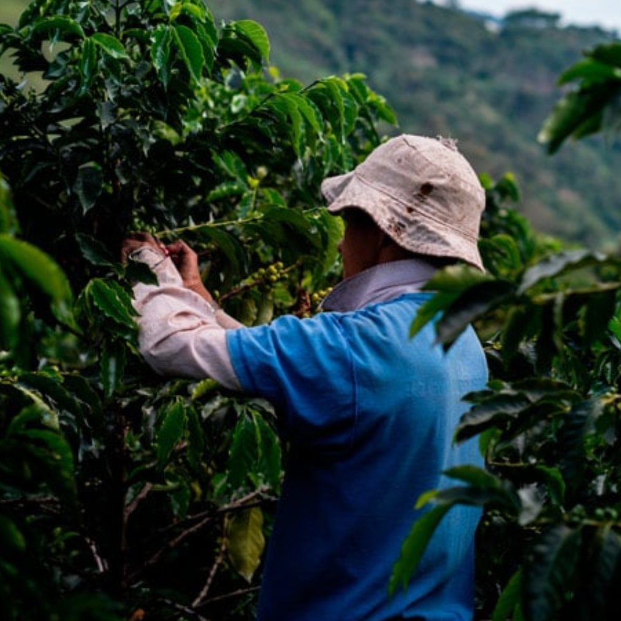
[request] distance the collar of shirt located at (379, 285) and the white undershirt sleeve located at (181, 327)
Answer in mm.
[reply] 360 mm.
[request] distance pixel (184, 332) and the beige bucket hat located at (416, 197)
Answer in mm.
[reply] 478 mm.
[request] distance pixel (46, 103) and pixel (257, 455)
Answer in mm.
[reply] 790 mm.
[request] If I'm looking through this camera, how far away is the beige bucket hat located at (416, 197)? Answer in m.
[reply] 2.204 m.
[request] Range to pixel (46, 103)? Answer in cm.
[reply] 235.6 cm.
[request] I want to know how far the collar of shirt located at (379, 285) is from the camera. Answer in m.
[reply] 2.212 m.
